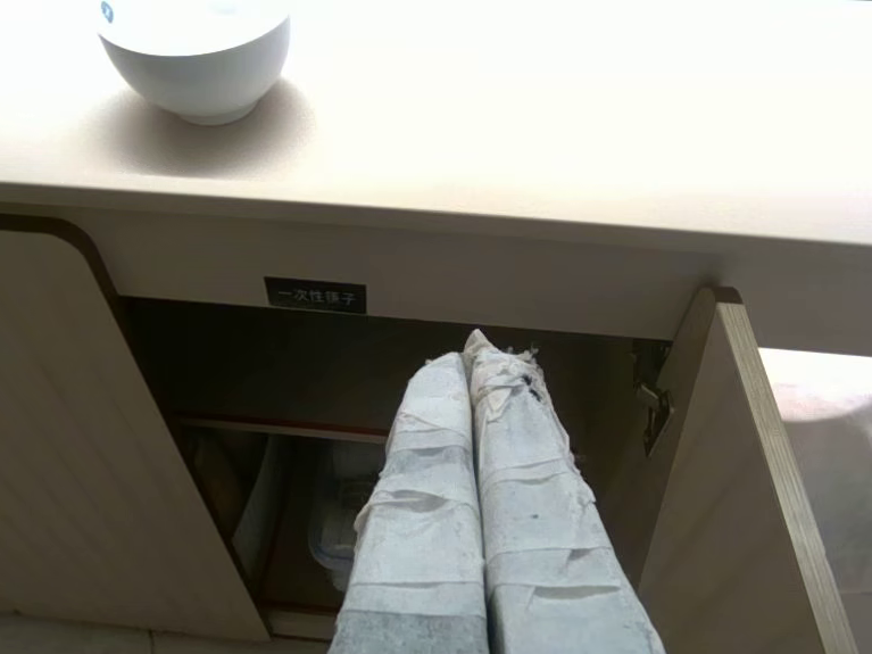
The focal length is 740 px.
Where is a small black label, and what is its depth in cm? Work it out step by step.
Position in the image: (316, 295)
Endpoints: (266, 292), (366, 299)
Apparent span = sqrt((366 - 266)^2 + (299 - 292)^2) = 100 px
True span ≈ 6.9 cm
Distance from the camera = focal length * true span / apparent span = 740 * 6.9 / 100 = 51.1 cm
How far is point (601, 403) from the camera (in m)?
0.736
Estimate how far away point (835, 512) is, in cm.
77.4
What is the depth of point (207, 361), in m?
0.893
